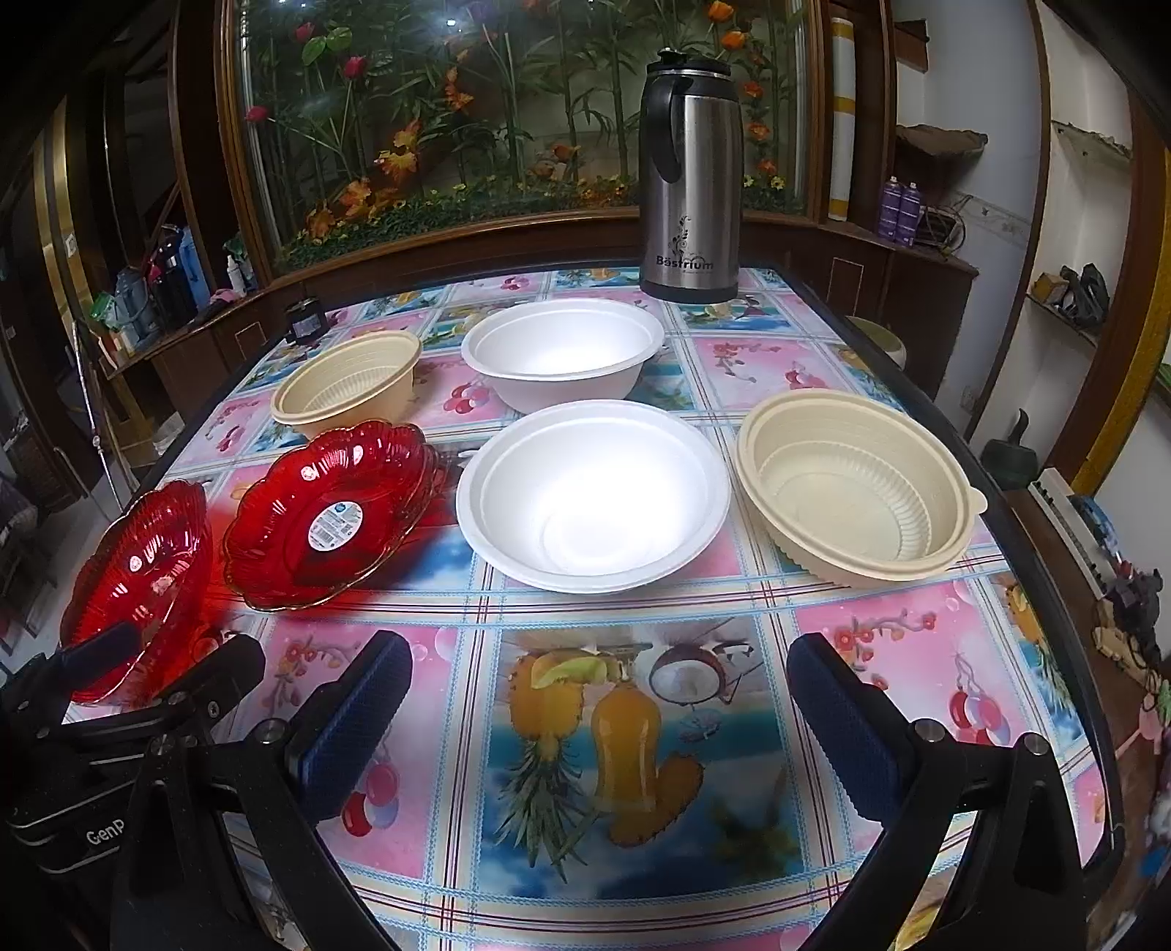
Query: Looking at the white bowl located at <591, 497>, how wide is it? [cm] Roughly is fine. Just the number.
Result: 13
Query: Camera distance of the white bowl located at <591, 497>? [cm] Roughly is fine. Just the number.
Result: 27
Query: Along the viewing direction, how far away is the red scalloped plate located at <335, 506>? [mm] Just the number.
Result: 276
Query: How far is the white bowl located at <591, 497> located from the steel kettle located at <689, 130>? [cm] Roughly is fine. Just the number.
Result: 41
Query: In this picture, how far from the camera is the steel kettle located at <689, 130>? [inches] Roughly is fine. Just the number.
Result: 14
